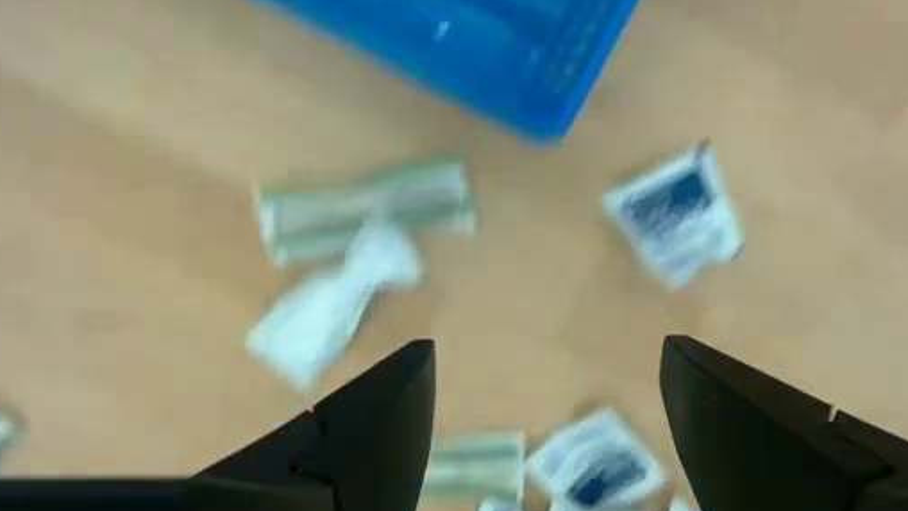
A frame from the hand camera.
### I need the width of the square packet located at x=676, y=213. Use mm.
Something like 44 millimeters.

### Judging from the image, how far is the square packet located at x=676, y=213 from the strip located at x=363, y=213 (mm)?
I'd say 130 millimeters.

